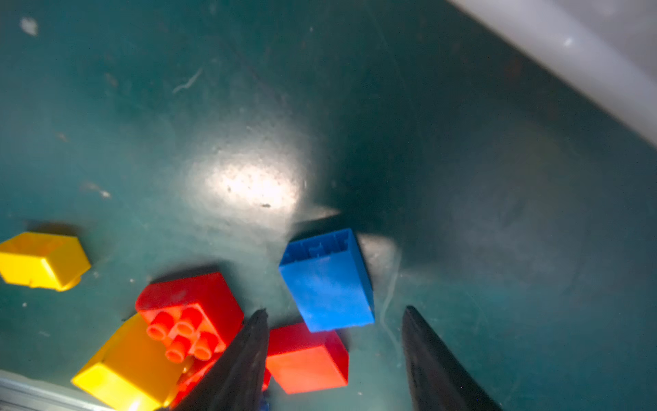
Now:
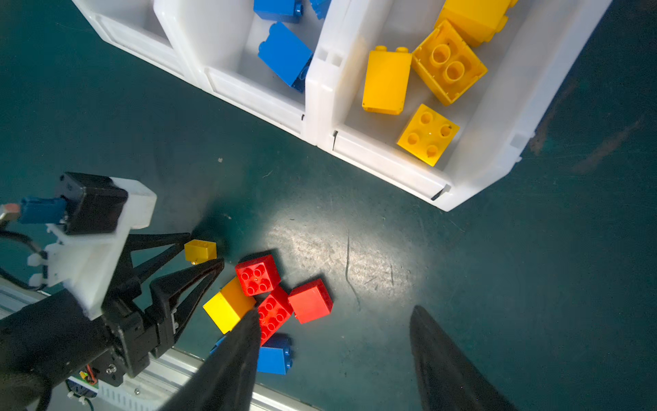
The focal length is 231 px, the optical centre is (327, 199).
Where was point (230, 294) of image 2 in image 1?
[126, 360]
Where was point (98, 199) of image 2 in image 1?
moved
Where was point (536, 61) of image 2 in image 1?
out of view
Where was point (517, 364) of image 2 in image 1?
out of view
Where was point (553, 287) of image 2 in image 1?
out of view
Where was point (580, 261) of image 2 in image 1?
out of view
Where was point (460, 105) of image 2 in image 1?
out of view
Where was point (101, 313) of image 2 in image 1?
out of view
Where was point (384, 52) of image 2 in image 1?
out of view
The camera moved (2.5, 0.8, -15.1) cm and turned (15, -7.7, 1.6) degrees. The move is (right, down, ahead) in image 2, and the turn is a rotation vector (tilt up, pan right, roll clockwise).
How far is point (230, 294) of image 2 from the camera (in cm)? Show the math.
Match in image 1: (126, 360)
Lens distortion: small, but non-square pixels can throw off triangulation
Depth: about 25.5 cm
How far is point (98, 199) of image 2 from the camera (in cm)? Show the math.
Match in image 1: it moved, so can't triangulate
Depth: about 15.3 cm
